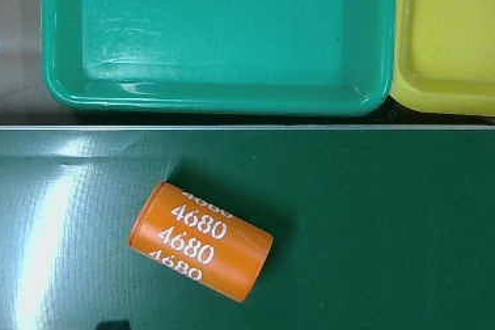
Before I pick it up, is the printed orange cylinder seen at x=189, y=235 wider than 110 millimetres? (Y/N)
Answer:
N
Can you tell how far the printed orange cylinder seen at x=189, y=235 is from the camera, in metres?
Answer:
approximately 0.379 metres
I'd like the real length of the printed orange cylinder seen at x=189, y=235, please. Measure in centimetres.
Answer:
approximately 8.2 centimetres
